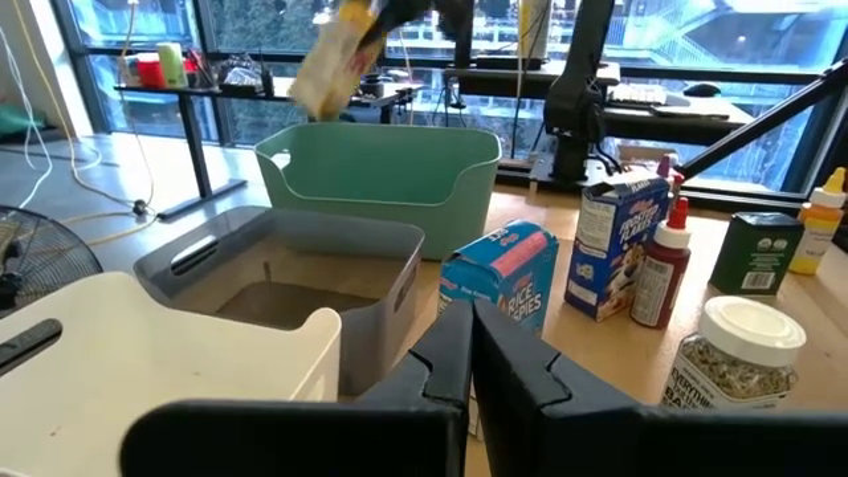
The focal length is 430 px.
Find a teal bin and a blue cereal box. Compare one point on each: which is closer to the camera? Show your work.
Teal bin: pixel (407, 174), depth ≈ 60.7 cm
Blue cereal box: pixel (626, 203), depth ≈ 35.2 cm
Depths: 35.2 < 60.7
Closer: blue cereal box
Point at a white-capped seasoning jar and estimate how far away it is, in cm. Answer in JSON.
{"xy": [734, 359], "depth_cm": 21.6}
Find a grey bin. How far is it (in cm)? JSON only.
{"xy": [269, 264], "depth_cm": 44.5}
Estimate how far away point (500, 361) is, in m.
0.076
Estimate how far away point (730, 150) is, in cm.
63.4
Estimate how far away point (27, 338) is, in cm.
26.3
